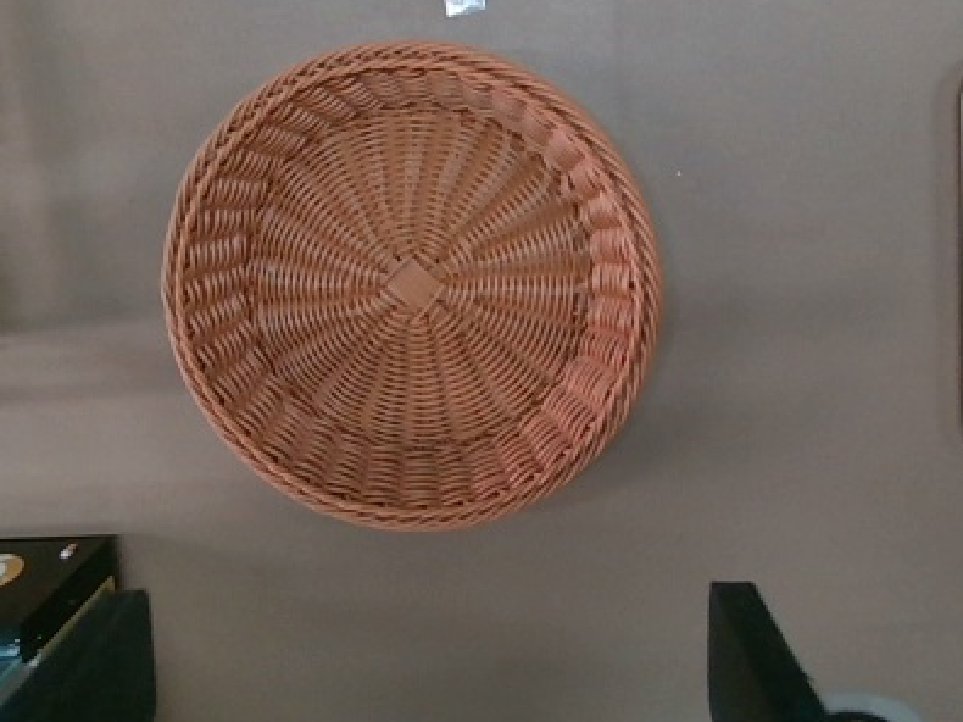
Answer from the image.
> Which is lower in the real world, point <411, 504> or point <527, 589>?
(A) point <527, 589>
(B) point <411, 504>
A
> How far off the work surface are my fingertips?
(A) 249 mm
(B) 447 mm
B
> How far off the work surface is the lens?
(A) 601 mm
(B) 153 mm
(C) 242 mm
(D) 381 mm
A
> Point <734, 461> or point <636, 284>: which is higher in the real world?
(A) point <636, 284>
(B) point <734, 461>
A
